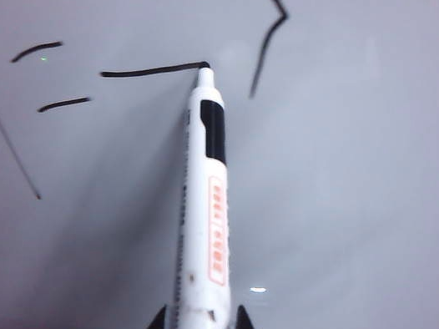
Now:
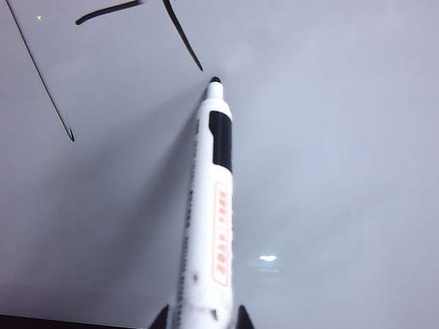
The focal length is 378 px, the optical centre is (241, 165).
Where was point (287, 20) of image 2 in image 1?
hidden
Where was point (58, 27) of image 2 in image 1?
[22, 113]
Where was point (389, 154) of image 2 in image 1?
[302, 221]
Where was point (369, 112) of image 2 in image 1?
[280, 188]
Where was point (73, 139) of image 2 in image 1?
[38, 199]
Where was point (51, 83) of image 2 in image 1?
[18, 155]
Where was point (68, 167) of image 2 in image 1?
[35, 221]
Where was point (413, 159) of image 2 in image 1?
[322, 226]
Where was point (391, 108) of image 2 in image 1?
[296, 185]
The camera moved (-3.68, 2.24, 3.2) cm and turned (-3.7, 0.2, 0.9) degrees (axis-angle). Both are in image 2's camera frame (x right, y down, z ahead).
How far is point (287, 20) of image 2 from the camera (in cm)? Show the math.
Same point in image 1: hidden, so can't triangulate
Estimated depth ≈ 14.8 cm
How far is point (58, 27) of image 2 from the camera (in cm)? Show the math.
Same point in image 1: (22, 113)
Lens distortion: small
With the camera's turn undone = (22, 113) rotated by (3.7, -0.2, -0.9) degrees = (17, 91)
Disparity in y = 91 - 27 = 64 px
Pixels from centre = 91 - 165 = -74 px
Depth = (focal length * move down - pixels from centre * move ahead) / disparity = (378 * 2.24 - (-74) * 3.2) / 64 = (846.72 - (-236.8)) / 64 = 1083.52 / 64 = 16.9 cm
